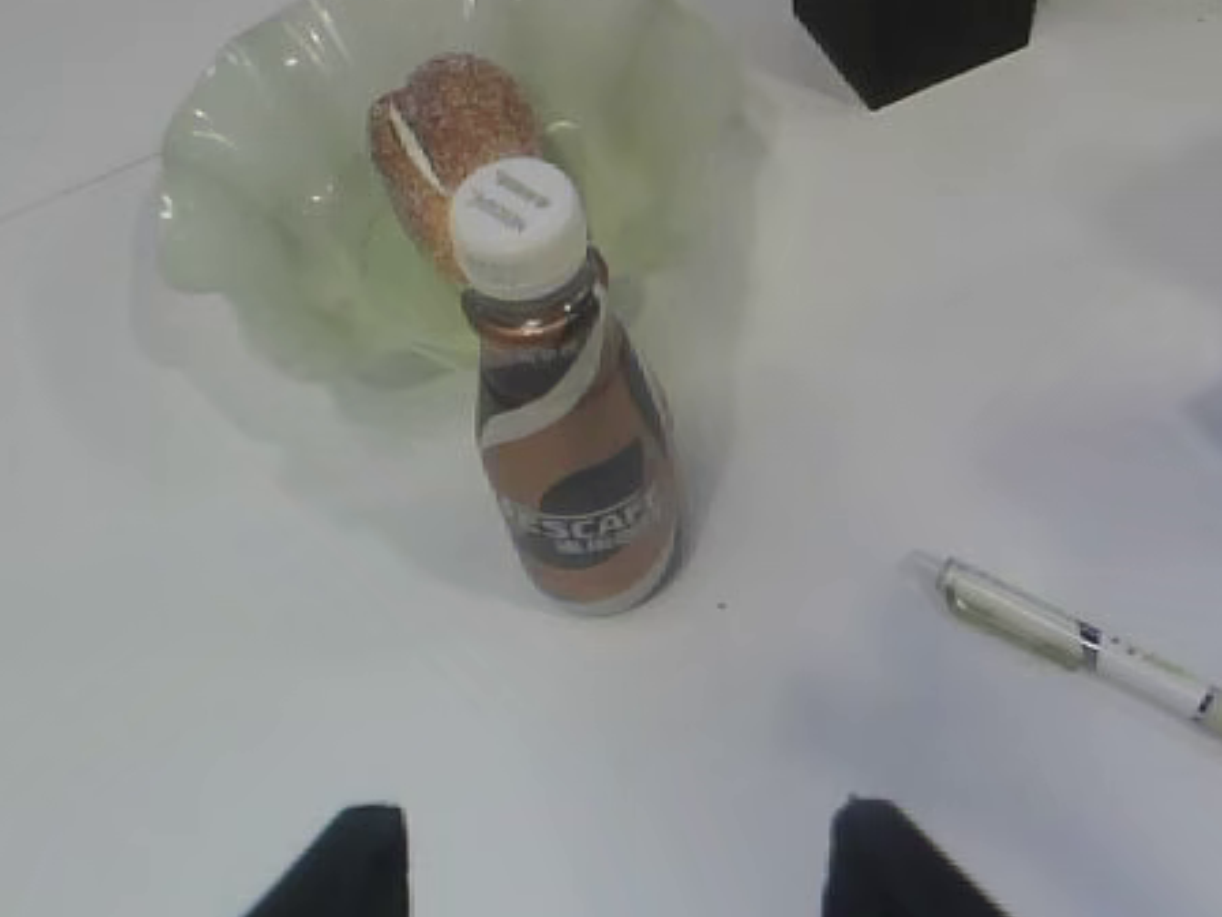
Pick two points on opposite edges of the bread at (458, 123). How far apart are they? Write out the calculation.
Actual size ≈ 6.5 cm
Edges: (401, 219), (492, 67)
Size in the image = √((492 − 401)² + (219 − 67)²) = 177 px
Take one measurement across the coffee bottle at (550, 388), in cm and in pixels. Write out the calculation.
Actual size ≈ 4.6 cm
Edges: (478, 413), (638, 360)
Size in the image = √((638 − 478)² + (413 − 360)²) = 169 px
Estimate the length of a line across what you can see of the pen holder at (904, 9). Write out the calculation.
Actual size ≈ 9.0 cm
Edges: (803, 21), (1032, 21)
Size in the image = 1032 − 803 = 229 px
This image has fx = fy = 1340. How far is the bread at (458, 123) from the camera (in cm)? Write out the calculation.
Depth = focal length × actual size ÷ size in the image = 1340 × 6.5 ÷ 177 = 49.2 cm
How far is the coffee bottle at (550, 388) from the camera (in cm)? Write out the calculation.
Depth = focal length × actual size ÷ size in the image = 1340 × 4.6 ÷ 169 = 36.5 cm
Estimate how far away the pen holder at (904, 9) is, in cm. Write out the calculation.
Depth = focal length × actual size ÷ size in the image = 1340 × 9.0 ÷ 229 = 52.7 cm
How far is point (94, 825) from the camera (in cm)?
43.5
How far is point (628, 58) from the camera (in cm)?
52.5
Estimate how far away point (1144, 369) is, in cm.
45.9
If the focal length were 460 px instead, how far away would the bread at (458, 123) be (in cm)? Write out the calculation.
Depth = focal length × actual size ÷ size in the image = 460 × 6.5 ÷ 177 = 16.9 cm
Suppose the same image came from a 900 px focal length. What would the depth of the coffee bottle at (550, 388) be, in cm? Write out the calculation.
Depth = focal length × actual size ÷ size in the image = 900 × 4.6 ÷ 169 = 24.5 cm
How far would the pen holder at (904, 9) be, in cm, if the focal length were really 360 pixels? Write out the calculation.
Depth = focal length × actual size ÷ size in the image = 360 × 9.0 ÷ 229 = 14.1 cm
